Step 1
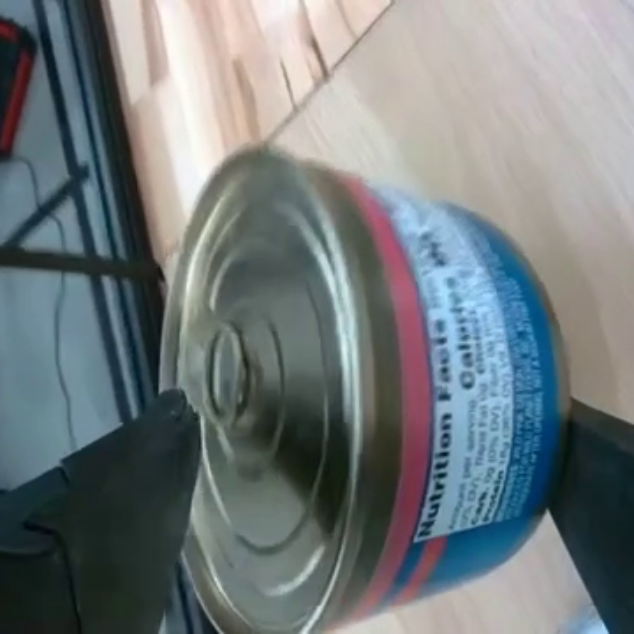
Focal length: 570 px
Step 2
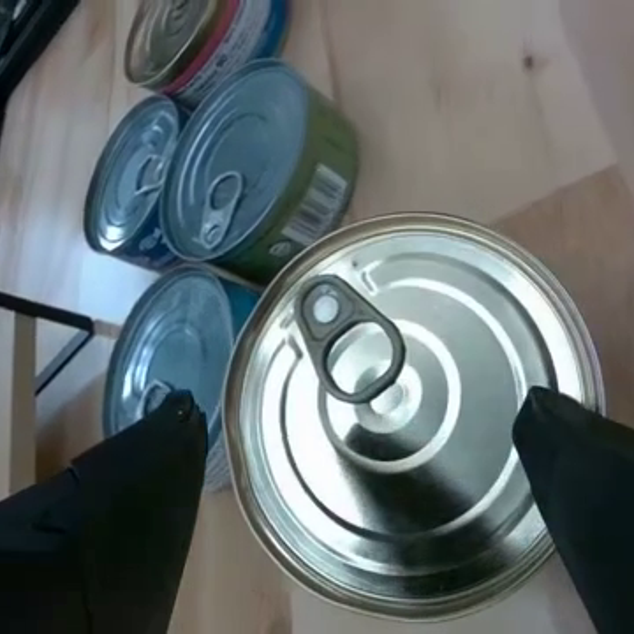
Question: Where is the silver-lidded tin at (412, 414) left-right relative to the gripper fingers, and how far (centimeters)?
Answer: right: 1.2

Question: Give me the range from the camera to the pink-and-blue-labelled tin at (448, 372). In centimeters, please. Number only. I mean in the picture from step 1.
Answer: 8.9

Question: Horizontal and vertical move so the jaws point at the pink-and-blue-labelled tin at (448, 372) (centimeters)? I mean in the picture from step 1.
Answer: right: 1.1, up: 1.8

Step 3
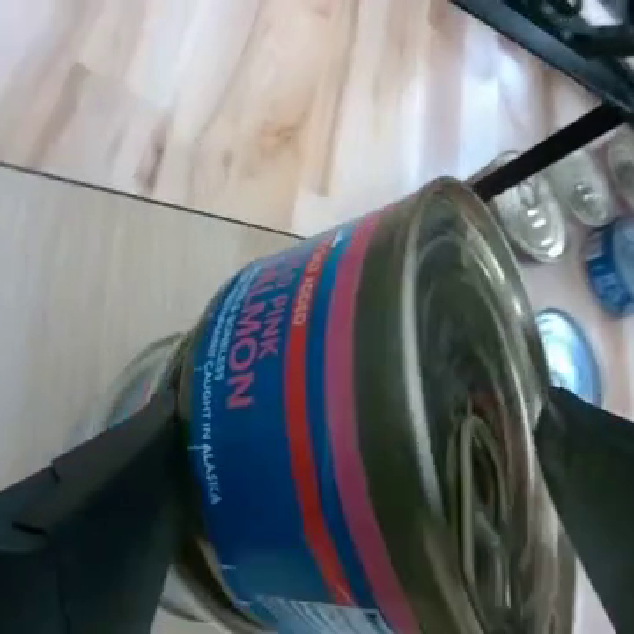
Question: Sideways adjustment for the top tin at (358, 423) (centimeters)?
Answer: left: 0.4

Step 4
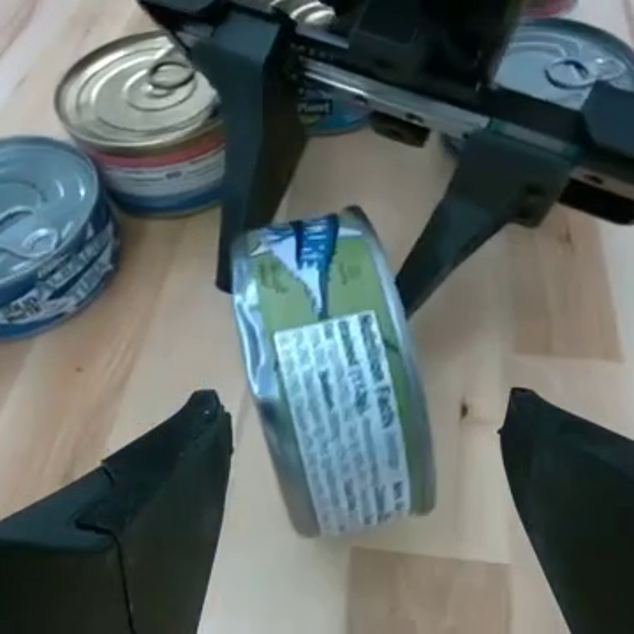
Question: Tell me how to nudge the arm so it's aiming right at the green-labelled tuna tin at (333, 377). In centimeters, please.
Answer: left: 0.5, up: 0.2

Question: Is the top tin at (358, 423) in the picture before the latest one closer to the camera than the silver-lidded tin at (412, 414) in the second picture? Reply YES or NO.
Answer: YES.

